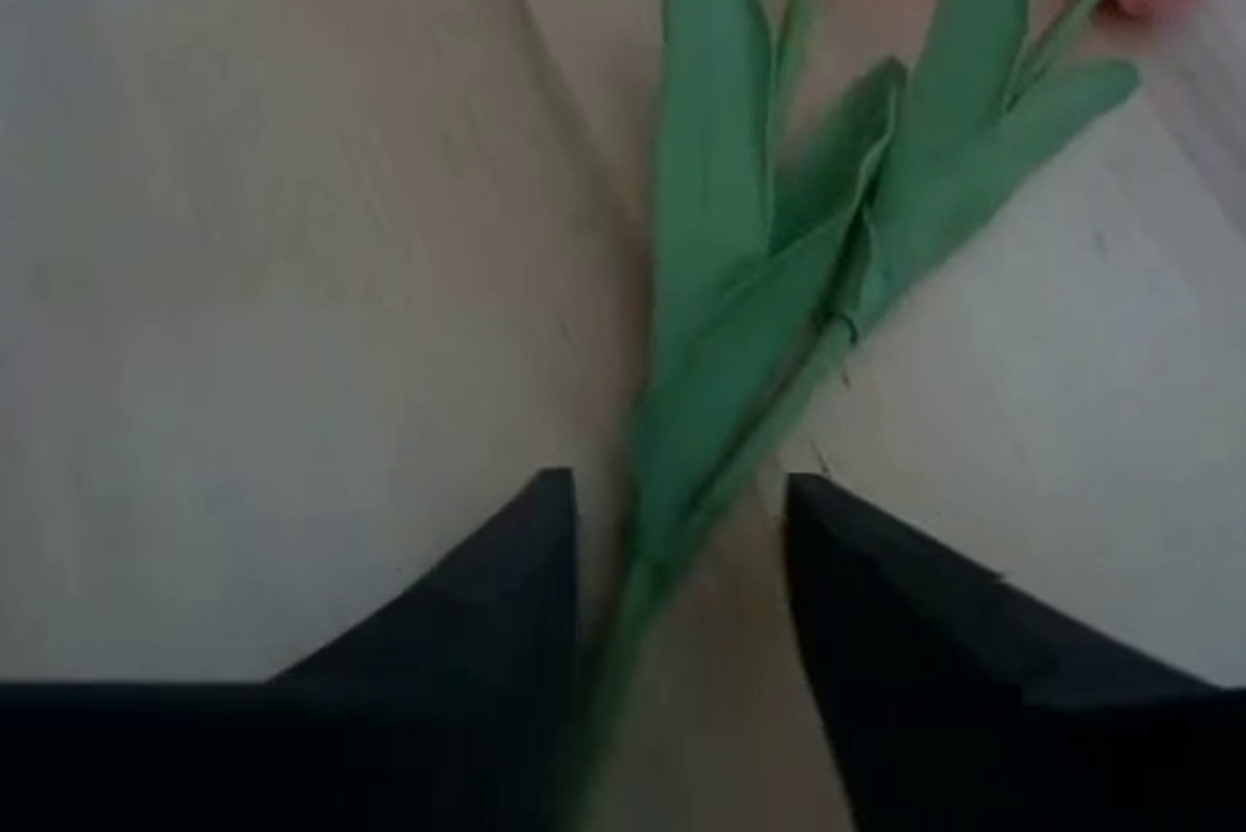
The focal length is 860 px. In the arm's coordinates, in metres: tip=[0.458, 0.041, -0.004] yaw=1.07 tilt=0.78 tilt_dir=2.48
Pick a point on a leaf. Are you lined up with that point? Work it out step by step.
Leaf: pixel (714, 209)
Where the gripper would land if lowered vertically: (687, 507)
Gap right in the image ~ 0.004 m
Gap up in the image ~ 0.042 m
Image right, in the arm's axes = (cos(yaw), sin(yaw)) = (cos(1.07), sin(1.07)) = (0.480, 0.877)
Image up, in the arm's axes = (-sin(yaw), cos(yaw)) = (-0.877, 0.480)
Move = gap right * image right + gap up * image up = 0.004 * (0.480, 0.877) + 0.042 * (-0.877, 0.480) = (-0.035, 0.024) m
Goal = tip + move = (0.458, 0.041) + (-0.035, 0.024) = (0.423, 0.065) m
Length of the move = sqrt((-0.035)**2 + 0.024**2) = 0.042 m
Lined up (within 0.02 m)? 0.042 >= 0.02, so no
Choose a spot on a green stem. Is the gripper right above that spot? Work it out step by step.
Green stem: pixel (1059, 38)
Where the gripper would land if lowered vertically: (687, 507)
Gap right in the image ~ 0.075 m
Gap up in the image ~ 0.092 m
Image right, in the arm's axes = (cos(yaw), sin(yaw)) = (cos(1.07), sin(1.07)) = (0.480, 0.877)
Image up, in the arm's axes = (-sin(yaw), cos(yaw)) = (-0.877, 0.480)
Move = gap right * image right + gap up * image up = 0.075 * (0.480, 0.877) + 0.092 * (-0.877, 0.480) = (-0.045, 0.110) m
Goal = tip + move = (0.458, 0.041) + (-0.045, 0.110) = (0.413, 0.151) m
Length of the move = sqrt((-0.045)**2 + 0.110**2) = 0.119 m
Lined up (within 0.02 m)? 0.119 >= 0.02, so no
